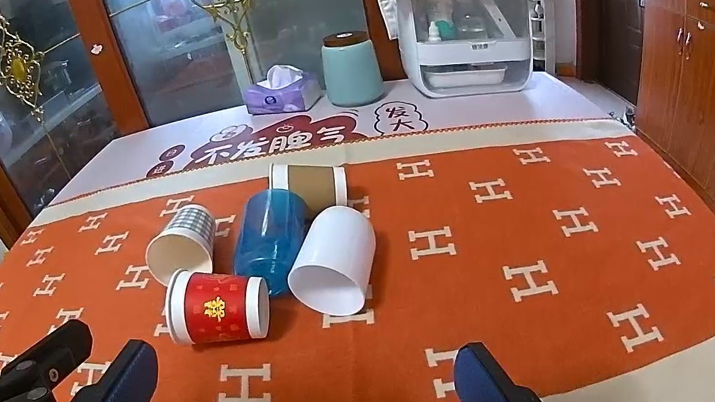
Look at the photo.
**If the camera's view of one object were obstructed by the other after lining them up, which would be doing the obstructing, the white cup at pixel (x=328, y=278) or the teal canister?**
the white cup

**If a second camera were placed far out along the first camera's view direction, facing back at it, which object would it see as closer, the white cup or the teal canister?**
the teal canister

